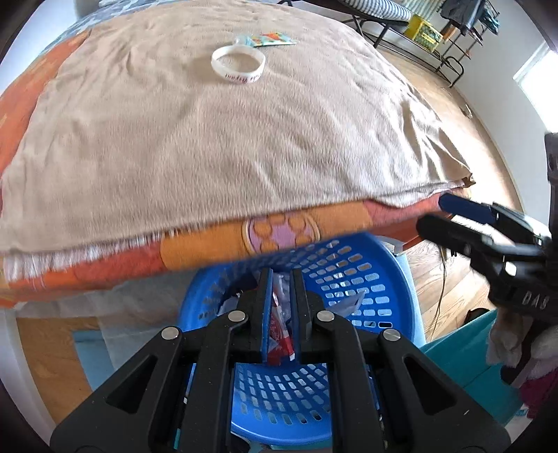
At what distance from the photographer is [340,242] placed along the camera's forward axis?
245 mm

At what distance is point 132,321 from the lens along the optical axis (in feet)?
1.067

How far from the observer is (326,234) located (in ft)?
0.506

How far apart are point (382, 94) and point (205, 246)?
0.953ft

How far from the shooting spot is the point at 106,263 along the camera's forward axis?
0.105 metres

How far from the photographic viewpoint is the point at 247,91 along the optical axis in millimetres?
167

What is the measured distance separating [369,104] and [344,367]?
0.261m

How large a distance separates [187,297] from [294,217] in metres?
0.109

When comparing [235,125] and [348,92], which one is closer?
[235,125]

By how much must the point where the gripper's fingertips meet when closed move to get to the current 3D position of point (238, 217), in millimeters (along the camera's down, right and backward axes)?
(-37, -26, -7)

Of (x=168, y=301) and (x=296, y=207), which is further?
(x=168, y=301)

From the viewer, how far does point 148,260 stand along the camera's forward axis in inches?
4.52

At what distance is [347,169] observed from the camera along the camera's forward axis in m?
0.172

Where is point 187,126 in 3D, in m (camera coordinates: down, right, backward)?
(-0.072, -0.071, -0.142)

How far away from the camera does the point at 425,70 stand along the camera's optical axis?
56.89 inches

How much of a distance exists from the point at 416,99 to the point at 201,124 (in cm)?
38.2

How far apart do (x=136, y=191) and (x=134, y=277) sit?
0.057 metres

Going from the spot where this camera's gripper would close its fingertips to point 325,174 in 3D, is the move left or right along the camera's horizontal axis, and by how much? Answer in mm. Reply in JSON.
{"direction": "right", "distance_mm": 36}

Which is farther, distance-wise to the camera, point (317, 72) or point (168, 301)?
point (168, 301)

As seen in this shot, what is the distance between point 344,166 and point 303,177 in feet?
0.134

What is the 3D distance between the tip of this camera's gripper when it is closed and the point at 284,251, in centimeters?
2.2

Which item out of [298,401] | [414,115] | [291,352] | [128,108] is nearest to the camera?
[128,108]

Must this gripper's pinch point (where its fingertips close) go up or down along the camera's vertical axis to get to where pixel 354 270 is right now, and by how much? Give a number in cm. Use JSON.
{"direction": "down", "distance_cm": 3.3}

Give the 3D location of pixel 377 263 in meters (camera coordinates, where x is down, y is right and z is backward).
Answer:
(0.050, 0.114, -0.230)

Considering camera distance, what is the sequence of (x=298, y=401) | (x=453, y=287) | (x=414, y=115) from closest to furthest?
(x=298, y=401)
(x=414, y=115)
(x=453, y=287)

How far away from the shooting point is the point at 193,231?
0.128m

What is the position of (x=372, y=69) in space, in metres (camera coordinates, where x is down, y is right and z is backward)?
(-0.262, 0.160, -0.279)
